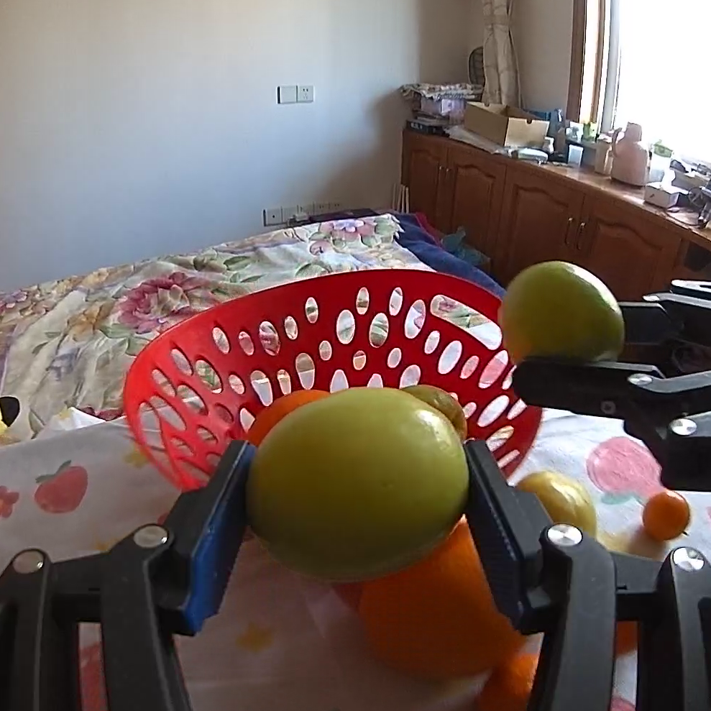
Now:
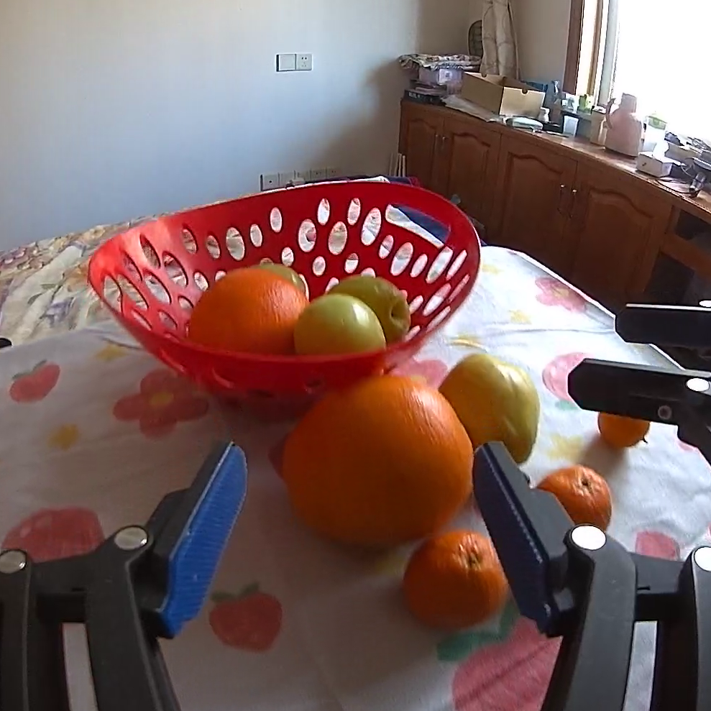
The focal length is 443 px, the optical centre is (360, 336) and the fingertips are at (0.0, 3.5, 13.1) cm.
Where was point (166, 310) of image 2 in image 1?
[204, 423]
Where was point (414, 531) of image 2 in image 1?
[491, 663]
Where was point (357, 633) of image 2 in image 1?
out of view
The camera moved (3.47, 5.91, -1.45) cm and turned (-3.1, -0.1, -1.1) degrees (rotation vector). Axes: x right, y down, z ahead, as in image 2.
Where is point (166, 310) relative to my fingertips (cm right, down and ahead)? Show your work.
Same point in image 1: (204, 423)
Lens distortion: too large to triangulate
Depth ≈ 29.0 cm
Right of the camera ≈ -13.6 cm
Down from the camera ≈ -1.8 cm
From the fingertips = (right, down, depth) − fingertips = (-13.6, -1.8, 29.0) − (0.0, 3.5, 13.1) = (-13.6, -5.3, 15.9) cm
Is that point where the fingertips would close? no
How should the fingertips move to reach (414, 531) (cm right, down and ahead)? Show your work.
Same point in image 1: (491, 663)
Lens distortion: too large to triangulate
Depth ≈ 17.7 cm
Right of the camera ≈ 2.3 cm
Down from the camera ≈ 8.4 cm
From the fingertips = (right, down, depth) − fingertips = (2.3, 8.4, 17.7) − (0.0, 3.5, 13.1) = (2.3, 4.9, 4.6) cm
Is that point where the fingertips would close? no
